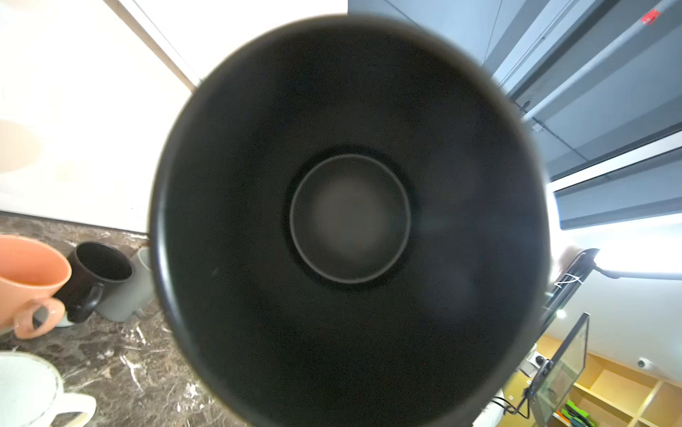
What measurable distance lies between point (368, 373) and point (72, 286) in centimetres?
50.2

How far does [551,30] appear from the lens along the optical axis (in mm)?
1735

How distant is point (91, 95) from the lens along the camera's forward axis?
0.452m

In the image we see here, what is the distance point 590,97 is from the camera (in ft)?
6.783

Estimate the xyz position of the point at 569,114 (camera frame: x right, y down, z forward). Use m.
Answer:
(2.231, -0.894, 2.289)

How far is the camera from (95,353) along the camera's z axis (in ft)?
1.263

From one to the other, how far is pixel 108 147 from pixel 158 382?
47.7cm

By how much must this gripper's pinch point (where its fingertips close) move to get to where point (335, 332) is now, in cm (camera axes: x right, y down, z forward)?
(0.0, -1.2, -0.9)

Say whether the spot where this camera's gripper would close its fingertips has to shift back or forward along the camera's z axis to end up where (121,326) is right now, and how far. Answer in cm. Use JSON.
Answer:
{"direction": "forward", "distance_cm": 35.9}

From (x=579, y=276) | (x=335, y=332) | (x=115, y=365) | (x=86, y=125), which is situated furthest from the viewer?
(x=579, y=276)

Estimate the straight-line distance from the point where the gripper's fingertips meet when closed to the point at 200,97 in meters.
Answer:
0.091

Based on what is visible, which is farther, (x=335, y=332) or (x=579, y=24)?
(x=579, y=24)

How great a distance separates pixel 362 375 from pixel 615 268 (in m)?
0.898

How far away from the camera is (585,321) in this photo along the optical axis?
1.812 ft

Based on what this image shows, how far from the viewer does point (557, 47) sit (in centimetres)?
196.0

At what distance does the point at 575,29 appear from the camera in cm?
179.7

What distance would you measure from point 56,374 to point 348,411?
37.7cm

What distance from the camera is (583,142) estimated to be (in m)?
2.408

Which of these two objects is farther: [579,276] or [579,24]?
[579,24]

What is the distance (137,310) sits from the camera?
469 mm

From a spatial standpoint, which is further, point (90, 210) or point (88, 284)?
point (90, 210)

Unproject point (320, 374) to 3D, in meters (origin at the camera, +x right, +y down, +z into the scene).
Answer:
(-0.005, 0.044, 0.070)

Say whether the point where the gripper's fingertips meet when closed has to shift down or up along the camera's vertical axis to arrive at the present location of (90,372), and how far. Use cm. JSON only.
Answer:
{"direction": "down", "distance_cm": 17.4}

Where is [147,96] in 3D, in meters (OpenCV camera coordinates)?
(-0.418, -0.240, 0.522)

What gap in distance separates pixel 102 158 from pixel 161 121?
145 mm

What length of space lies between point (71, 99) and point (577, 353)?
123.1 cm

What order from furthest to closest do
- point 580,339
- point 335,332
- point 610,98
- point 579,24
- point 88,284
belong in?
point 610,98 → point 579,24 → point 580,339 → point 88,284 → point 335,332
